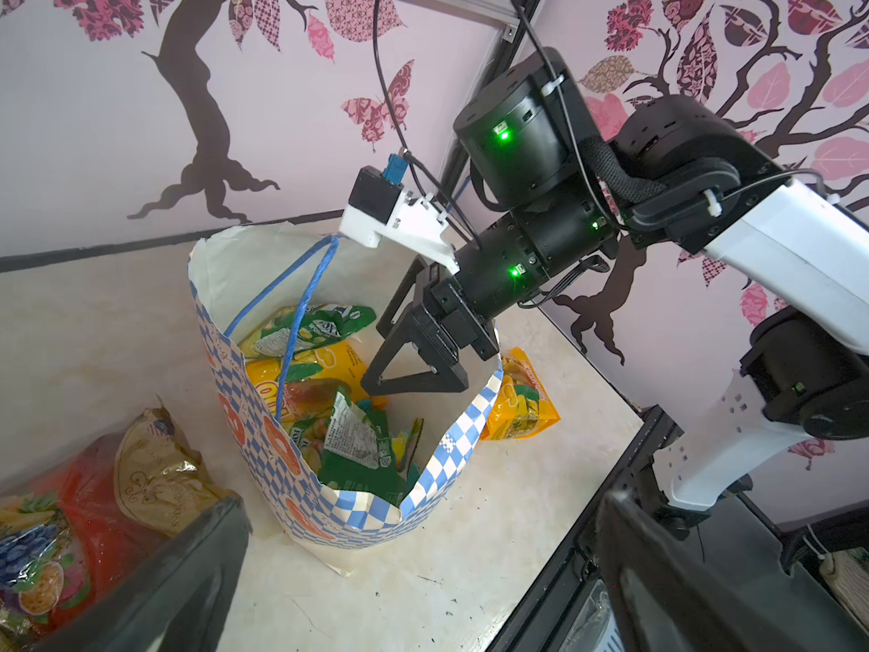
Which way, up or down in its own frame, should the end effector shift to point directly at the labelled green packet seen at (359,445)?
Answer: To aim directly at the labelled green packet seen at (359,445), the end effector must shift, in its own frame, down.
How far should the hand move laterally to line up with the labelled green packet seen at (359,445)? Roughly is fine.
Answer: 60 millimeters left to line up with the labelled green packet seen at (359,445).
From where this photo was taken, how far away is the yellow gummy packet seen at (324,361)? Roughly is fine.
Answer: Roughly 505 millimeters from the viewpoint.
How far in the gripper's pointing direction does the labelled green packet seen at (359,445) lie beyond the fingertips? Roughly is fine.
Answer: About 223 millimeters.
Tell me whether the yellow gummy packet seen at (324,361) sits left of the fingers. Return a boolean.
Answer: True
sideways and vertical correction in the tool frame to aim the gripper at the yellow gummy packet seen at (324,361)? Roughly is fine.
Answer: To center the yellow gummy packet seen at (324,361) on the tool axis, the gripper moves 126 millimeters left and 196 millimeters down.
